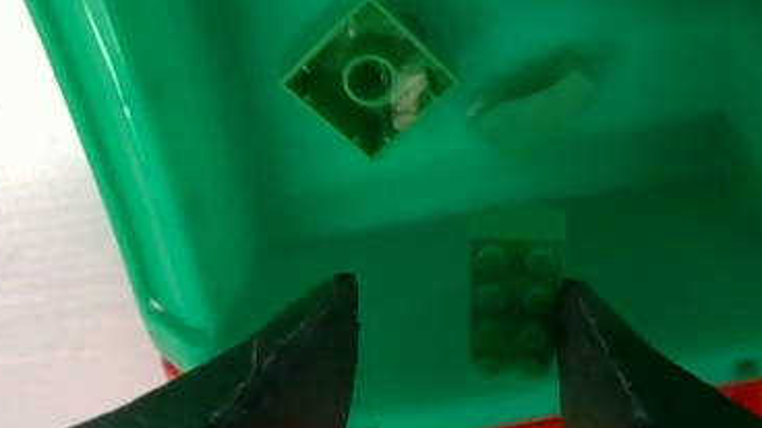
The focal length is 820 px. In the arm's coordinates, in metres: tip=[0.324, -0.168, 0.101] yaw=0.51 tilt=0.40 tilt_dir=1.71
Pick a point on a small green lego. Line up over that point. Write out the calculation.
Small green lego: at (371, 79)
Spot straight below the gripper: (453, 294)
Gap right in the picture ≈ -0.013 m
Gap up in the picture ≈ 0.016 m
Picture right, in the arm's axes = (cos(yaw), sin(yaw)) = (cos(0.51), sin(0.51)) = (0.873, 0.488)
Picture up, in the arm's axes = (-sin(yaw), cos(yaw)) = (-0.488, 0.873)
Move = gap right * picture right + gap up * picture up = -0.013 * (0.873, 0.488) + 0.016 * (-0.488, 0.873) = (-0.019, 0.008) m
New position = tip + move = (0.324, -0.168) + (-0.019, 0.008) = (0.305, -0.160) m
Length of the move = sqrt((-0.019)^2 + 0.008^2) = 0.021 m
Lined up already (within 0.02 m)? 0.021 >= 0.02, so no
